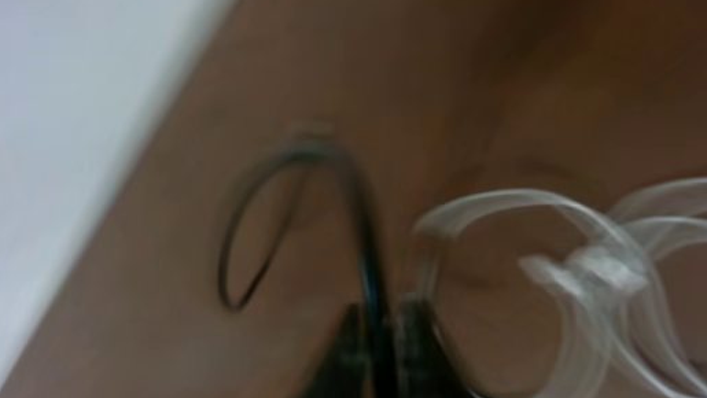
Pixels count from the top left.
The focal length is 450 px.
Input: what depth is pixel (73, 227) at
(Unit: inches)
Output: Approximately 22.1 in.
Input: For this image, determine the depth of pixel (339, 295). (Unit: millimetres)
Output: Approximately 343 mm.
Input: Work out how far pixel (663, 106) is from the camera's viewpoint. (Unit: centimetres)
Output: Approximately 22.3 cm.
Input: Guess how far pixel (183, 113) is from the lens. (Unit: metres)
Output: Approximately 0.493 m.
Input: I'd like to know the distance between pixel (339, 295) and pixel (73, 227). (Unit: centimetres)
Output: Approximately 40.1 cm.
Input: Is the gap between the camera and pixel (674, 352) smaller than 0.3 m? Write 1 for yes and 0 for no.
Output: 1
